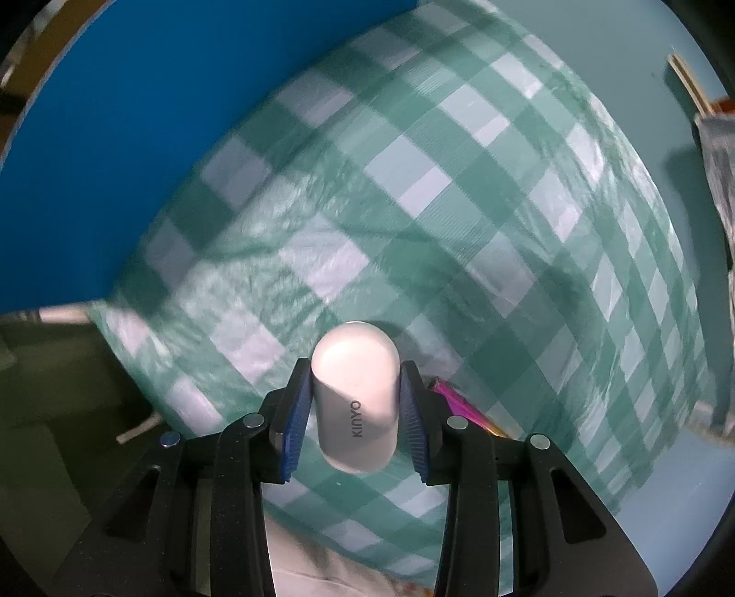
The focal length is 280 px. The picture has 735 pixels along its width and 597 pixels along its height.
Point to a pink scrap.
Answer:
(448, 397)

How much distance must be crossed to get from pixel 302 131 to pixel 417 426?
14.4 cm

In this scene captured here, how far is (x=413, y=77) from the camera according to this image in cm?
12.4

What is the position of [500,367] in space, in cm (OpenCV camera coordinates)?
(7.8, 3.8, 13.6)

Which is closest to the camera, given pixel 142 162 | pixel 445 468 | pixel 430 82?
pixel 445 468

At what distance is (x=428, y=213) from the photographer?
0.13 metres

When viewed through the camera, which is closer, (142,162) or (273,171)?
(142,162)

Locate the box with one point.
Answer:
[115, 138]

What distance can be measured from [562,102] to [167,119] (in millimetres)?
236

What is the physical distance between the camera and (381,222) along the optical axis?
5.20 inches

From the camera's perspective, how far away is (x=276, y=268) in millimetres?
135

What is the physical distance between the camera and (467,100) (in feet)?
0.41

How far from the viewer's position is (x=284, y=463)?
6.5 cm

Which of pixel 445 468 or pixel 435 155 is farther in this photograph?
pixel 435 155

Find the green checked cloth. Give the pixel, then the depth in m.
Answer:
[483, 230], 0.131 m

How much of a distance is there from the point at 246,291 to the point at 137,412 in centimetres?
13.1

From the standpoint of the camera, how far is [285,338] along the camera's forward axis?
138 mm

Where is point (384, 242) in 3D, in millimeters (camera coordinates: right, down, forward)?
(13, -26, 133)

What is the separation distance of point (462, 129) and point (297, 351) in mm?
147

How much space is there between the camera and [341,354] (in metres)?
0.11
